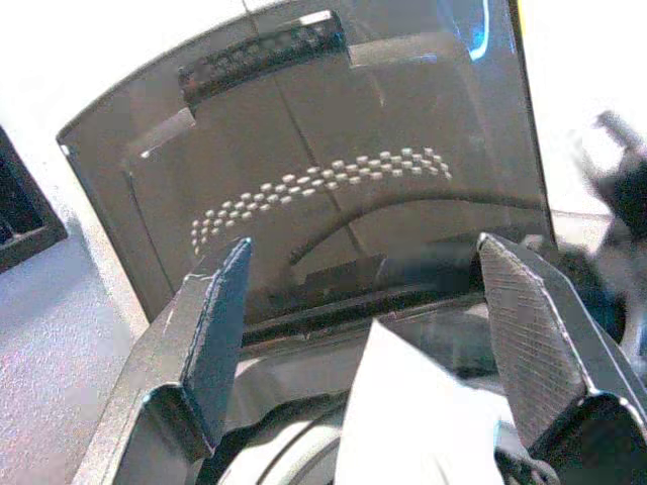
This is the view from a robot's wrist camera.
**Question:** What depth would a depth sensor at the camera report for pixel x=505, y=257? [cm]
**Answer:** 9.3 cm

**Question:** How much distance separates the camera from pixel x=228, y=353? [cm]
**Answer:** 8.4 cm

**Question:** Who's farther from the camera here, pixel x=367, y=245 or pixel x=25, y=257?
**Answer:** pixel x=25, y=257

